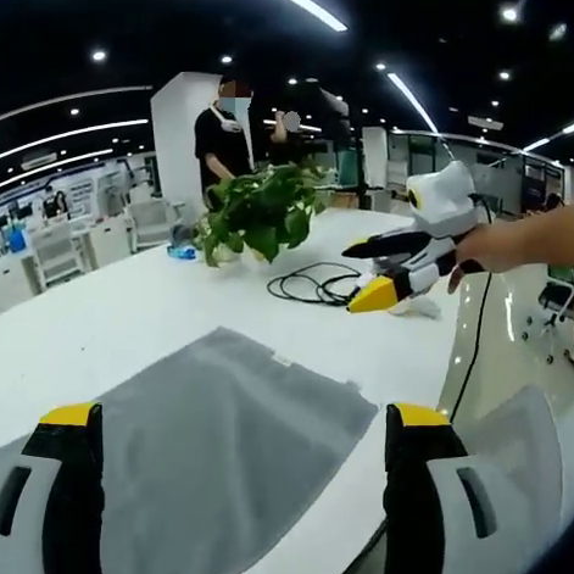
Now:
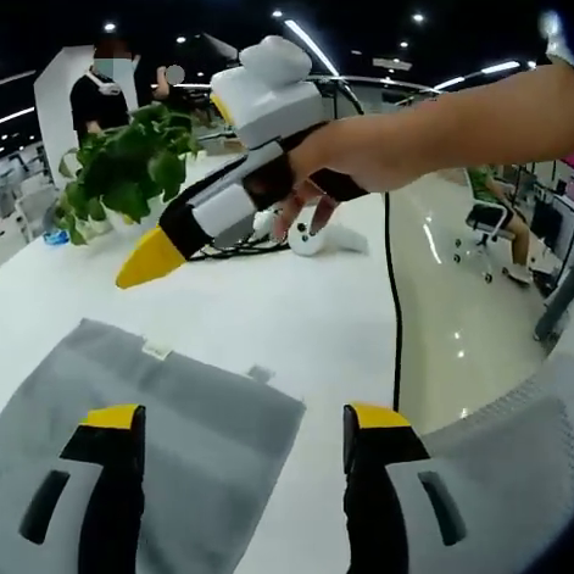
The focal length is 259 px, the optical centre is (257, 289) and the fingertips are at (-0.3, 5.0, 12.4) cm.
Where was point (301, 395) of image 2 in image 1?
[378, 402]
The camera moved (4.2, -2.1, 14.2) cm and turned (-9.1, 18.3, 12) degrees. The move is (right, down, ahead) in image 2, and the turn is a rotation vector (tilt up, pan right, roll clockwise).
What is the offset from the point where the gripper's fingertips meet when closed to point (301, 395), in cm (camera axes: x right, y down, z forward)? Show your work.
In image 1: (378, 402)
Lens distortion: too large to triangulate
Estimated depth: about 22.9 cm
Right of the camera: about 4.2 cm
Down from the camera: about 10.1 cm
From the fingertips = (right, down, depth) - fingertips = (4.2, 10.1, 22.9) - (-0.3, 5.0, 12.4) = (4.5, 5.1, 10.5) cm
Between the fingers? no
